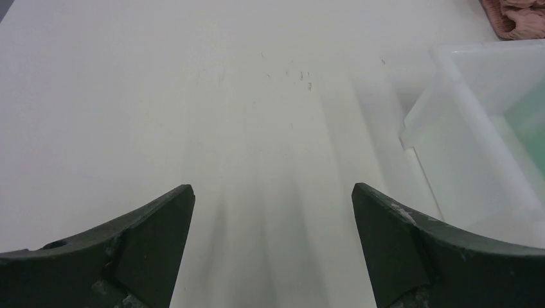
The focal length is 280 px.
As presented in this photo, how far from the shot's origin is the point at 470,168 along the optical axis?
0.175 m

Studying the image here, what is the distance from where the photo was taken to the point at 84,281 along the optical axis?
0.064m

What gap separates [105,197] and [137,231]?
15.6 centimetres

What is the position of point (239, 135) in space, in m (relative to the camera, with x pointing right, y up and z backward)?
(-0.034, 0.018, -0.249)

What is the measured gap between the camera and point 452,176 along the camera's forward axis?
195 mm

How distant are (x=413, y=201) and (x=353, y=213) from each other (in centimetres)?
5.0

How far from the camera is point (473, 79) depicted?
0.725 feet

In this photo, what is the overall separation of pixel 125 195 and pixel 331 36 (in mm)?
270

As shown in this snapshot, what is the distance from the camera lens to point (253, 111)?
10.35 inches

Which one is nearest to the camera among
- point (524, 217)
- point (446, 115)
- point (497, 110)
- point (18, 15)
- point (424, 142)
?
point (524, 217)

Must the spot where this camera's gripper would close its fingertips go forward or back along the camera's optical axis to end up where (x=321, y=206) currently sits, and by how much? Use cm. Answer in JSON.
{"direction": "forward", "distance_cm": 6.6}

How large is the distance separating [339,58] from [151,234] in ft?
0.885

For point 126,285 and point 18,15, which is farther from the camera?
point 18,15

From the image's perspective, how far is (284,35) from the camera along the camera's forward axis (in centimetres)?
32.2

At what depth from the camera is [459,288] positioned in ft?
0.210

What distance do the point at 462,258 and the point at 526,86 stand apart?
0.842 feet

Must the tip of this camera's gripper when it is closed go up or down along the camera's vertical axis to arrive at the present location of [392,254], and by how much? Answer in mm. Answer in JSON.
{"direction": "down", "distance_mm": 18}

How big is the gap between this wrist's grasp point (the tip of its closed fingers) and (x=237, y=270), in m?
0.078

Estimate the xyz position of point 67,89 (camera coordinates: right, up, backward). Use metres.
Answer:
(-0.209, 0.065, -0.274)

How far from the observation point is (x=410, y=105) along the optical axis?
268mm

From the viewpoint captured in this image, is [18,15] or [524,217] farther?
[18,15]

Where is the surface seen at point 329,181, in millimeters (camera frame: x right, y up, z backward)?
(43, -21, -227)

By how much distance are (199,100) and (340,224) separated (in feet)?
0.568

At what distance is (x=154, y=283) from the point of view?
0.330 ft

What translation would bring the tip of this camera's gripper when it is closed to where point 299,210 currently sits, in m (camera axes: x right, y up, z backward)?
(0.019, -0.024, -0.064)

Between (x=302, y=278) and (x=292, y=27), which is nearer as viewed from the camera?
(x=302, y=278)

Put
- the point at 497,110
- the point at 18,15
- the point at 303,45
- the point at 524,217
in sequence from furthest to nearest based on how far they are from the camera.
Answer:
the point at 18,15
the point at 303,45
the point at 497,110
the point at 524,217
